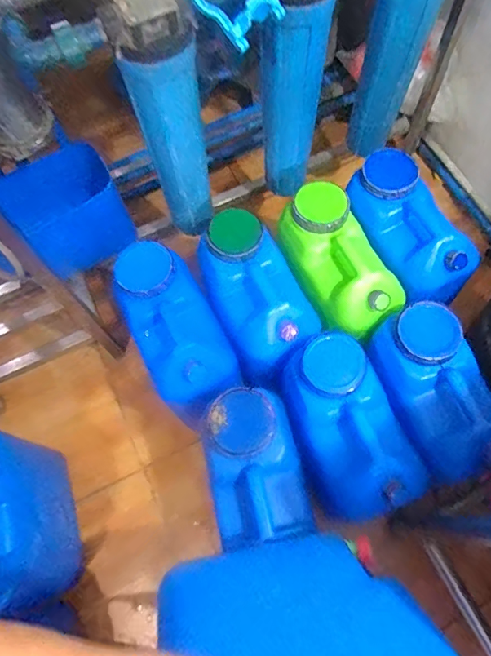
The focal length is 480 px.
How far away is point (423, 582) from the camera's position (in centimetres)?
111.5

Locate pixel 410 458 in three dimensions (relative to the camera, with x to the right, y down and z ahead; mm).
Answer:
(285, 225, 833)

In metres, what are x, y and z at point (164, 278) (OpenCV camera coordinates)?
(-0.167, -0.102, 0.978)

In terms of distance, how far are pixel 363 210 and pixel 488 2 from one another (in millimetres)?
656

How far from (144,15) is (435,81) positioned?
0.948m

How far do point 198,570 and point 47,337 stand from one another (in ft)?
3.264

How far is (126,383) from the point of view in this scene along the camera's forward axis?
1401 mm

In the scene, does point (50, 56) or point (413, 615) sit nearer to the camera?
point (413, 615)

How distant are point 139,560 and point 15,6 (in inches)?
46.78

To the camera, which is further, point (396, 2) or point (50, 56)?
point (396, 2)

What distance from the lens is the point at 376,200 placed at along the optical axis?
41.94 inches

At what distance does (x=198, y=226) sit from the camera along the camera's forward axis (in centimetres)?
115.0

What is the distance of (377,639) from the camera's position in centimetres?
55.7

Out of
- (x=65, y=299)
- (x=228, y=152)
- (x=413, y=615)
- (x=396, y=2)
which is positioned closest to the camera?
(x=413, y=615)

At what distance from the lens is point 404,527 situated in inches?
43.95

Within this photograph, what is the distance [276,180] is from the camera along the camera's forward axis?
3.796 ft

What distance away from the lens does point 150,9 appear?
2.183 ft

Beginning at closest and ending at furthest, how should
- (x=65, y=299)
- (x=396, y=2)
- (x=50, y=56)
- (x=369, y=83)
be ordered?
(x=50, y=56) → (x=396, y=2) → (x=369, y=83) → (x=65, y=299)

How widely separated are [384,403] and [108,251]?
82.7 centimetres

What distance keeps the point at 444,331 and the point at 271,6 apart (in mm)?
631

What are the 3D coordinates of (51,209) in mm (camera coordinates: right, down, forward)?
(-516, -317, 1260)

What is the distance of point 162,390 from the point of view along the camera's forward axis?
947 mm
